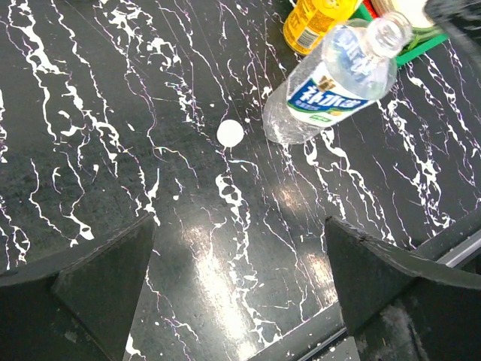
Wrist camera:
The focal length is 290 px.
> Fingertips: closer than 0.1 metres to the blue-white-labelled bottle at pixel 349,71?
no
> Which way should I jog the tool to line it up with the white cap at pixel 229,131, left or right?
left
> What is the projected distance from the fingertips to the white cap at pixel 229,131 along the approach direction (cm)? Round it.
20 centimetres
